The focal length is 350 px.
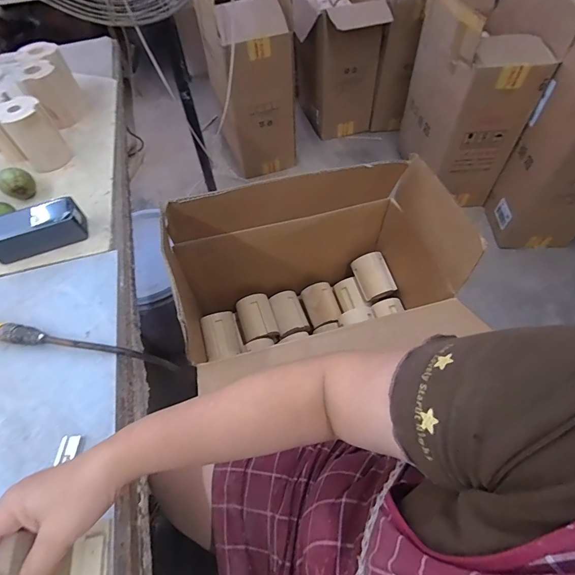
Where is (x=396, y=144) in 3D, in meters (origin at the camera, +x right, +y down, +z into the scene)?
(0.532, -0.694, 1.682)

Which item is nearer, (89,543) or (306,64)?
(89,543)

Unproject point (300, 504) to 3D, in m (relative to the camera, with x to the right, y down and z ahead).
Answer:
(0.014, 0.241, 0.404)

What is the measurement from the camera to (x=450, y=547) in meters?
0.18

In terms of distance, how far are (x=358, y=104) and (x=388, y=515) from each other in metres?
1.71

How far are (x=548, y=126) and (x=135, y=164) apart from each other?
5.526 feet

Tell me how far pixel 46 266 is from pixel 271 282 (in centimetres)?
46.4

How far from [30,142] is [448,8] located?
1.21m

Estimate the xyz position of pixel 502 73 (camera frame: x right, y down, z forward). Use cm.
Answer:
(65.0, -64.8, 103.1)

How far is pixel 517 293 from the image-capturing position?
1.22 m

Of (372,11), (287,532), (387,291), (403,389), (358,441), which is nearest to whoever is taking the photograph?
(403,389)

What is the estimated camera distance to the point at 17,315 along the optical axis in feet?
1.59

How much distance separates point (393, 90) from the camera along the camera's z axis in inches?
61.85

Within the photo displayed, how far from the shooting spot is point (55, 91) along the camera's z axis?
0.66 metres

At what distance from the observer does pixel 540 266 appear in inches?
48.21

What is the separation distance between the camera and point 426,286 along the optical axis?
0.71 meters

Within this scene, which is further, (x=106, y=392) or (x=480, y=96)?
(x=480, y=96)

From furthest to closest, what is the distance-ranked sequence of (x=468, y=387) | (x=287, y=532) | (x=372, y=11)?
(x=372, y=11), (x=287, y=532), (x=468, y=387)

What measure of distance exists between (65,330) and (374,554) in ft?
1.43

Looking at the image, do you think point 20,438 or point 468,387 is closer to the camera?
point 468,387

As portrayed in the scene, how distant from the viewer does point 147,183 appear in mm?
1552

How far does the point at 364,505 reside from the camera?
13.54 inches

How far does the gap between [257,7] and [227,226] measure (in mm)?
868
